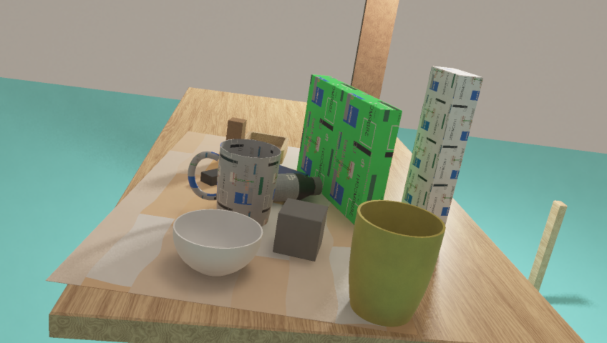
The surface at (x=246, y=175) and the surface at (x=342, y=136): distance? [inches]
8
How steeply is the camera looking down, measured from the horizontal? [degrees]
19
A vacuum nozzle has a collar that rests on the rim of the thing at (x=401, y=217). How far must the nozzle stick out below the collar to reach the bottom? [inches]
4
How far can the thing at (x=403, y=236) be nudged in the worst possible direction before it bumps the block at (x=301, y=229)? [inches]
3
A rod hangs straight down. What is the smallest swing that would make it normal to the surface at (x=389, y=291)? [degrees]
83
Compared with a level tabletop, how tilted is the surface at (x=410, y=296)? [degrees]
82
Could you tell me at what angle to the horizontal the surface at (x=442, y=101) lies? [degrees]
90
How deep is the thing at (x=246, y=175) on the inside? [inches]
4
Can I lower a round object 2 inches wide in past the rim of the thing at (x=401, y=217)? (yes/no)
Yes
